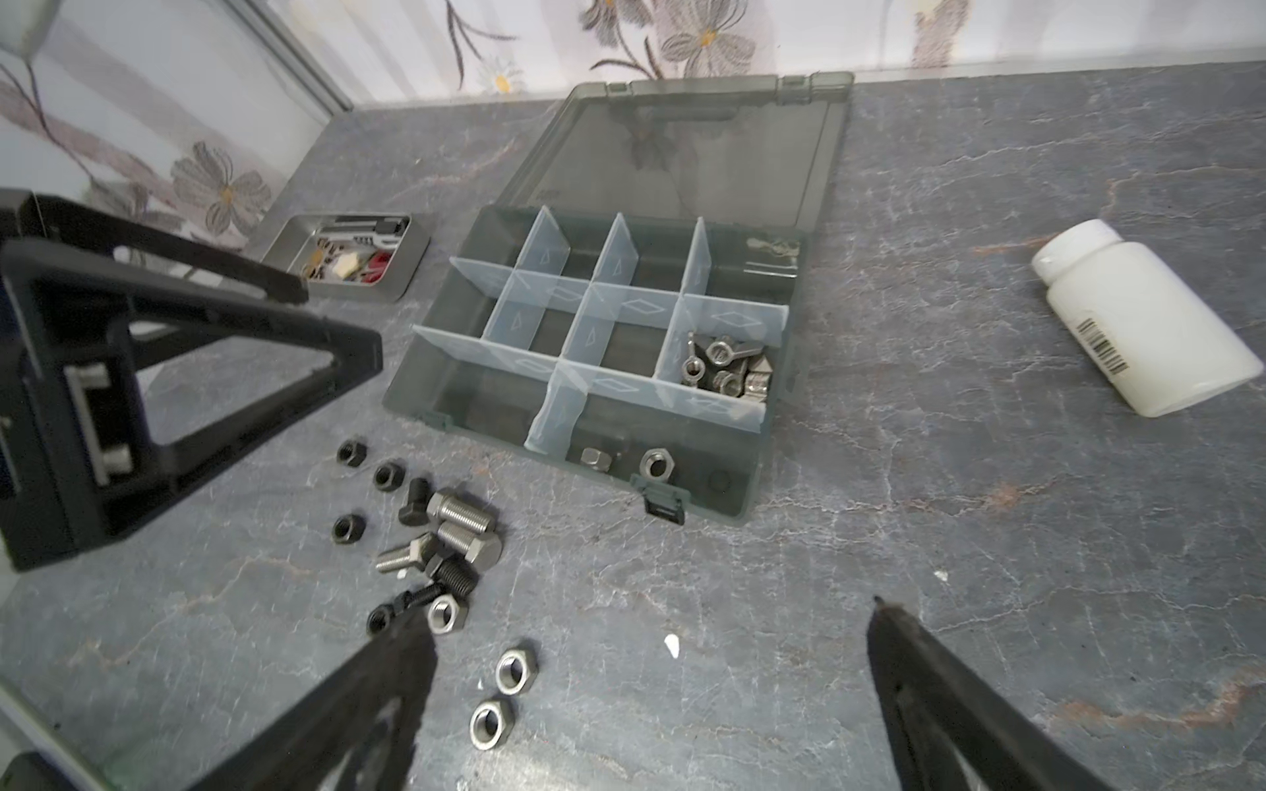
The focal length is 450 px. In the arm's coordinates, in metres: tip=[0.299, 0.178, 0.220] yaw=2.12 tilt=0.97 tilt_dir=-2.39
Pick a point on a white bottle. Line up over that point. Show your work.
White bottle: at (1165, 327)
Where the gripper would land: (741, 635)
Gap right in the picture ≈ 0.237 m
Gap up in the picture ≈ 0.136 m
Picture right, in the arm's axes = (cos(yaw), sin(yaw)) = (cos(2.12), sin(2.12)) = (-0.522, 0.853)
Picture up, in the arm's axes = (-sin(yaw), cos(yaw)) = (-0.853, -0.522)
Move = gap right * picture right + gap up * picture up = 0.237 * (-0.522, 0.853) + 0.136 * (-0.853, -0.522) = (-0.240, 0.131) m
Target = tip + move = (0.299, 0.178) + (-0.240, 0.131) = (0.059, 0.309) m
Distance to move = sqrt((-0.240)^2 + 0.131^2) = 0.273 m
Already lined up (within 0.02 m)? 0.273 >= 0.02, so no
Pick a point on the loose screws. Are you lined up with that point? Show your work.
Loose screws: at (465, 515)
Where the gripper would land: (741, 635)
Gap right in the picture ≈ -0.197 m
Gap up in the picture ≈ 0.073 m
Picture right, in the arm's axes = (cos(yaw), sin(yaw)) = (cos(2.12), sin(2.12)) = (-0.522, 0.853)
Picture up, in the arm's axes = (-sin(yaw), cos(yaw)) = (-0.853, -0.522)
Move = gap right * picture right + gap up * picture up = -0.197 * (-0.522, 0.853) + 0.073 * (-0.853, -0.522) = (0.041, -0.206) m
Target = tip + move = (0.299, 0.178) + (0.041, -0.206) = (0.340, -0.028) m
Distance to move = sqrt(0.041^2 + (-0.206)^2) = 0.210 m
Lined up (within 0.02 m)? 0.210 >= 0.02, so no
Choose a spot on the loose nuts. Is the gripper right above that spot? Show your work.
Loose nuts: at (515, 668)
Where the gripper would land: (741, 635)
Gap right in the picture ≈ -0.152 m
Gap up in the picture ≈ -0.020 m
Picture right, in the arm's axes = (cos(yaw), sin(yaw)) = (cos(2.12), sin(2.12)) = (-0.522, 0.853)
Picture up, in the arm's axes = (-sin(yaw), cos(yaw)) = (-0.853, -0.522)
Move = gap right * picture right + gap up * picture up = -0.152 * (-0.522, 0.853) + (-0.020) * (-0.853, -0.522) = (0.096, -0.119) m
Target = tip + move = (0.299, 0.178) + (0.096, -0.119) = (0.395, 0.059) m
Distance to move = sqrt(0.096^2 + (-0.119)^2) = 0.153 m
Lined up (within 0.02 m)? 0.153 >= 0.02, so no
